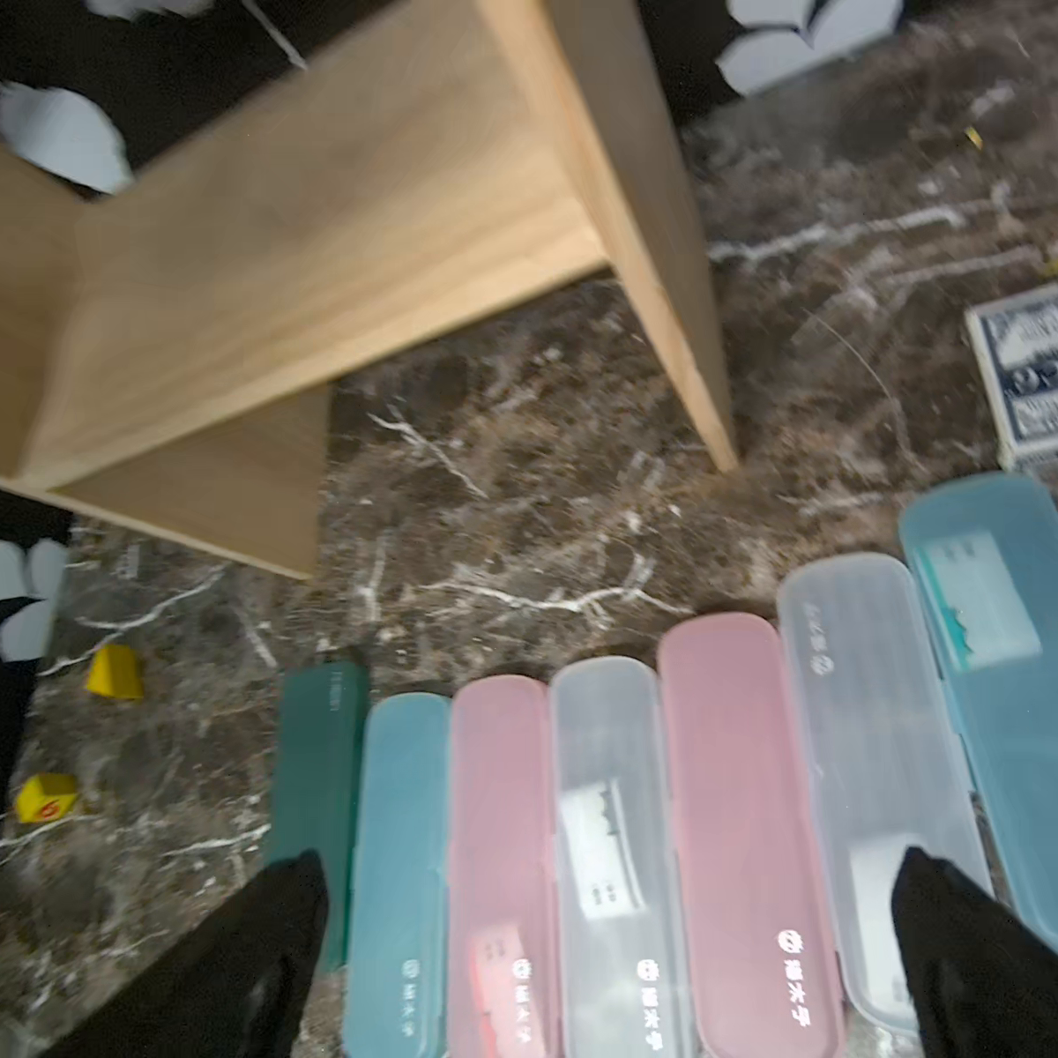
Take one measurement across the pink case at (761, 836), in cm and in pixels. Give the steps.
Physical span ≈ 7.4 cm
Edges: (677, 847), (811, 831)
Span in pixels = √((811 − 677)² + (847 − 831)²) = 135 px
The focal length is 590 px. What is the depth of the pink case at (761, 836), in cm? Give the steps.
Depth = focal length × physical span ÷ span in pixels = 590 × 7.4 ÷ 135 = 32.3 cm
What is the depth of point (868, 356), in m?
0.389
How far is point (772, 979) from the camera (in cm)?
30.2
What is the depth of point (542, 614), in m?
0.436
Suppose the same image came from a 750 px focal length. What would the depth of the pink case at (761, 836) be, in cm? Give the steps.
Depth = focal length × physical span ÷ span in pixels = 750 × 7.4 ÷ 135 = 41.1 cm
